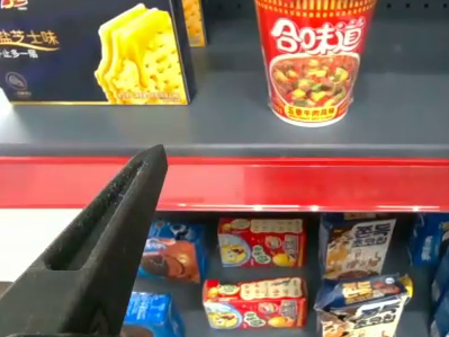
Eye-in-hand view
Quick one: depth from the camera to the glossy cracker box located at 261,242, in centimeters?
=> Looks like 63.4 cm.
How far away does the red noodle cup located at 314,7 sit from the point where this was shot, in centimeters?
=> About 22.6 cm from the camera.
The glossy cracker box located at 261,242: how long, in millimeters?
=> Probably 149 mm.
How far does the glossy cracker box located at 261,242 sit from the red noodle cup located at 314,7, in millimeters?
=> About 464 mm, straight-line.
